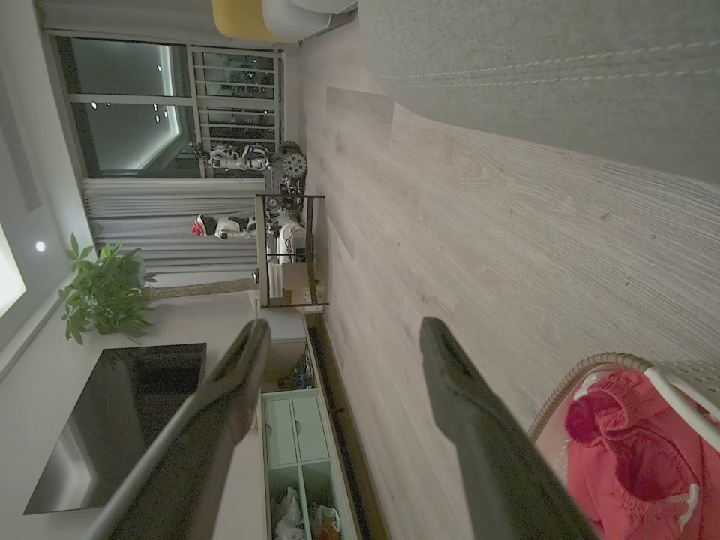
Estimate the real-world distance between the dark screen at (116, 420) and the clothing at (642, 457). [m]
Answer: About 2.564 metres
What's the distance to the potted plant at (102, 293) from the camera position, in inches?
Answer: About 117.1 inches
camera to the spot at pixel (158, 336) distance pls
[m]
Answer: About 2.872 metres
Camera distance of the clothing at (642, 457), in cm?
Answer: About 33.5 centimetres
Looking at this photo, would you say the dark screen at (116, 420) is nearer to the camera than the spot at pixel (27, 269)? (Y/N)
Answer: Y
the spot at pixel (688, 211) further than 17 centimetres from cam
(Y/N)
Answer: Y
